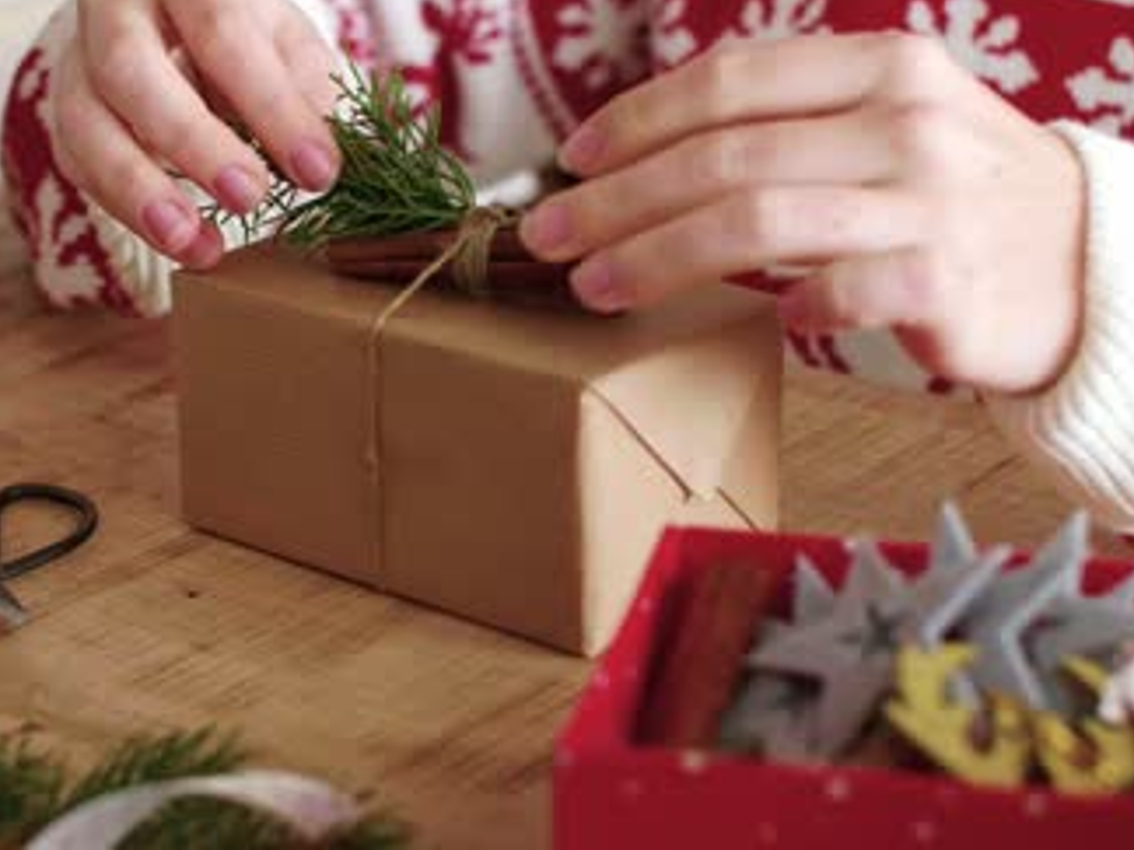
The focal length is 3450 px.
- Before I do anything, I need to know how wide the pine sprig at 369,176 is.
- 65 millimetres
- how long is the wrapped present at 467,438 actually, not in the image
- 161 millimetres
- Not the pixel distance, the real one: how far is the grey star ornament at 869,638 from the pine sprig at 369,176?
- 269 millimetres
